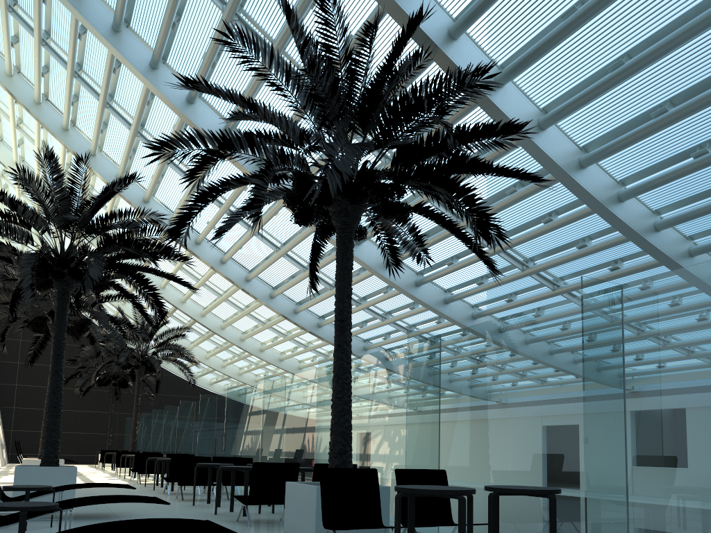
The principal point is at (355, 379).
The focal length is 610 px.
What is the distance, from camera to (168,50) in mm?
12653

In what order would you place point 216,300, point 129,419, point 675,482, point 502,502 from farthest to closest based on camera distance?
point 129,419 → point 216,300 → point 502,502 → point 675,482

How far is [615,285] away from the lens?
5522 millimetres

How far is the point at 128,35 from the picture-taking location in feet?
41.3

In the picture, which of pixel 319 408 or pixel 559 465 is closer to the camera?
pixel 559 465

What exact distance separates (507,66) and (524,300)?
650 centimetres

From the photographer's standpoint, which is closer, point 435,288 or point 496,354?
point 496,354

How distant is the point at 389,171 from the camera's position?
890 centimetres

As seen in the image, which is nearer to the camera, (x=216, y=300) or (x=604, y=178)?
(x=604, y=178)

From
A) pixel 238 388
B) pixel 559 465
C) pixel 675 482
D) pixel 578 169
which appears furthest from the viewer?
pixel 238 388

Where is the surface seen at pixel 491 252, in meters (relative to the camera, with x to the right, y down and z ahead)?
(2.87, -2.69, 12.82)

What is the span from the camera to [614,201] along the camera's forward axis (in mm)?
9947

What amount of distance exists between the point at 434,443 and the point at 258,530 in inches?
101

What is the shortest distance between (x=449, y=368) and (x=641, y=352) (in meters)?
2.82

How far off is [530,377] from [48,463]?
9.10 metres

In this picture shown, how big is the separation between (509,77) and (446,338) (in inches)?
160

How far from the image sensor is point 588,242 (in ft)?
38.7

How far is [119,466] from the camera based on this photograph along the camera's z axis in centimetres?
2196

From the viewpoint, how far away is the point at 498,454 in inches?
270

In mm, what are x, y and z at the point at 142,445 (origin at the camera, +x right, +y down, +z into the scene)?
(-9748, 3029, 27728)

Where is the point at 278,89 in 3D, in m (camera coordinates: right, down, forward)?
(-0.95, -3.55, 7.41)

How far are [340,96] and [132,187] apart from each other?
12.7 metres

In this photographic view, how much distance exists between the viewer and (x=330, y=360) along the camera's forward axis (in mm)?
10439
